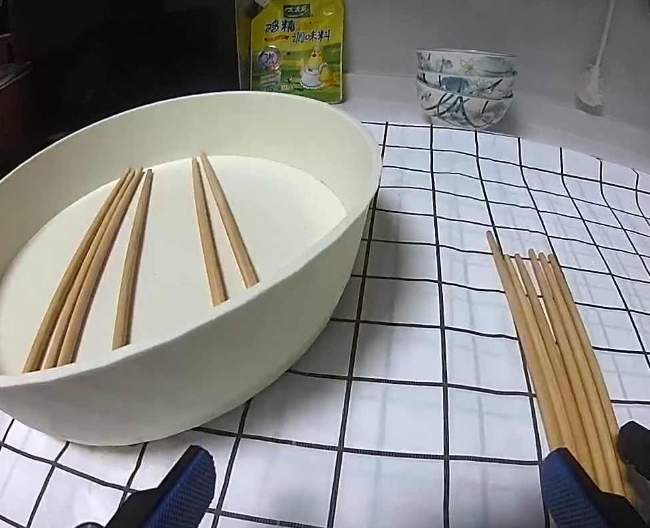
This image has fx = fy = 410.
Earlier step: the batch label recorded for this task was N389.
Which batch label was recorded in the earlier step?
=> The recorded batch label was N389.
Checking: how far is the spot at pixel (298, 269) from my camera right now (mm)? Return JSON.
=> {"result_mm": 138}
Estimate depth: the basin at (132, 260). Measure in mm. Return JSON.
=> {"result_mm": 231}
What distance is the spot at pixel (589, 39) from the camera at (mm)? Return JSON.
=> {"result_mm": 428}
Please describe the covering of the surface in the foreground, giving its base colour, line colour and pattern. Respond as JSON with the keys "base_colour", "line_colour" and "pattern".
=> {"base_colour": "white", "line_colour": "black", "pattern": "grid"}
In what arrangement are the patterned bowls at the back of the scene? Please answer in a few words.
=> Stacked together, upright
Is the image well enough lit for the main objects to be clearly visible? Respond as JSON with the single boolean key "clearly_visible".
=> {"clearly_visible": true}
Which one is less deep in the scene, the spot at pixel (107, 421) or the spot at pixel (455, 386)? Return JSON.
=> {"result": "spot at pixel (107, 421)"}
